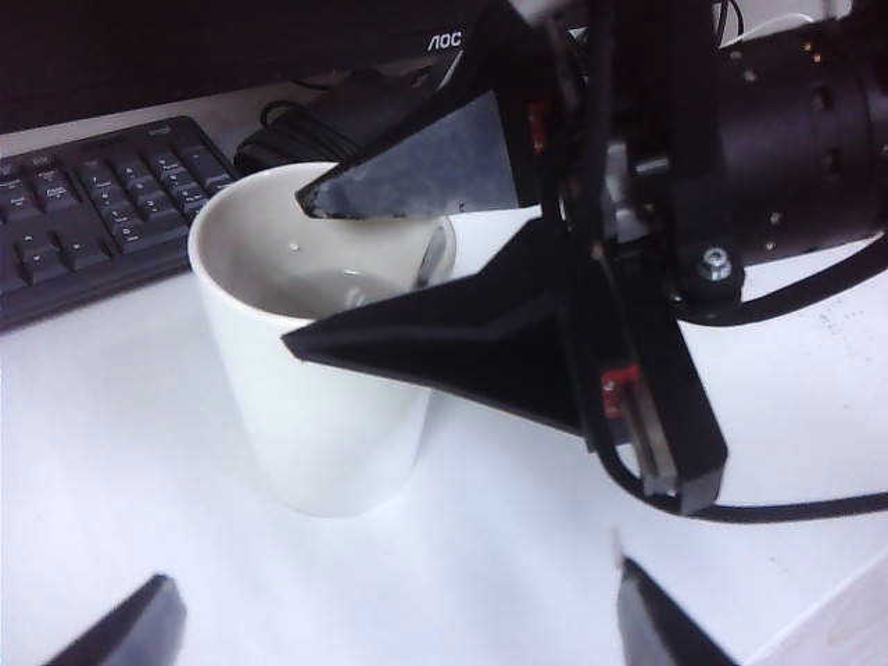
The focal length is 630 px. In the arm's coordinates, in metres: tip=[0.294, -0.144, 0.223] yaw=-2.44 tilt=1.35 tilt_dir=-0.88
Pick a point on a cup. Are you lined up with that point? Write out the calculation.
Cup: pixel (335, 433)
Going straight down, the gripper lands: below the picture
Error right in the picture ≈ -0.027 m
Error up in the picture ≈ 0.089 m
Picture right, in the arm's axes = (cos(yaw), sin(yaw)) = (cos(-2.44), sin(-2.44)) = (-0.764, -0.645)
Picture up, in the arm's axes = (-sin(yaw), cos(yaw)) = (0.645, -0.764)
Move = error right · picture right + error up · picture up = -0.027 · (-0.764, -0.645) + 0.089 · (0.645, -0.764) = (0.078, -0.051) m
Goal = tip + move = (0.294, -0.144) + (0.078, -0.051) = (0.372, -0.195) m
Distance to move = √(0.078² + (-0.051)²) = 0.093 m
Lined up (within 0.02 m)? 0.093 ≥ 0.02, so no
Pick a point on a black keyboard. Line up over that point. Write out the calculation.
Black keyboard: pixel (100, 208)
Going straight down, the gripper lands: below the picture
Error right in the picture ≈ -0.175 m
Error up in the picture ≈ 0.246 m
Picture right, in the arm's axes = (cos(yaw), sin(yaw)) = (cos(-2.44), sin(-2.44)) = (-0.764, -0.645)
Picture up, in the arm's axes = (-sin(yaw), cos(yaw)) = (0.645, -0.764)
Move = error right · picture right + error up · picture up = -0.175 · (-0.764, -0.645) + 0.246 · (0.645, -0.764) = (0.292, -0.075) m
Goal = tip + move = (0.294, -0.144) + (0.292, -0.075) = (0.586, -0.219) m
Distance to move = √(0.292² + (-0.075)²) = 0.301 m
Already lined up (within 0.02 m)? 0.301 ≥ 0.02, so no
